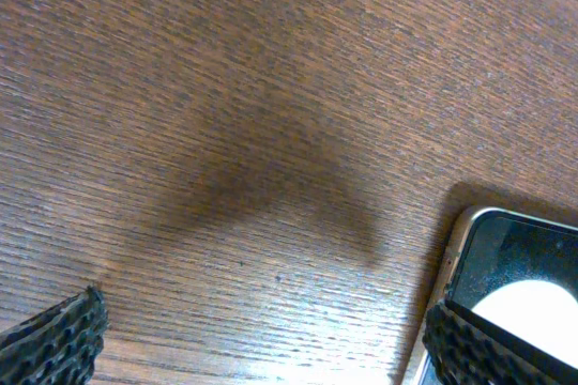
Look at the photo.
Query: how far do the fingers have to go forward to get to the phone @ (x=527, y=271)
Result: 2.5 centimeters
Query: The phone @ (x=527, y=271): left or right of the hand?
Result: Right
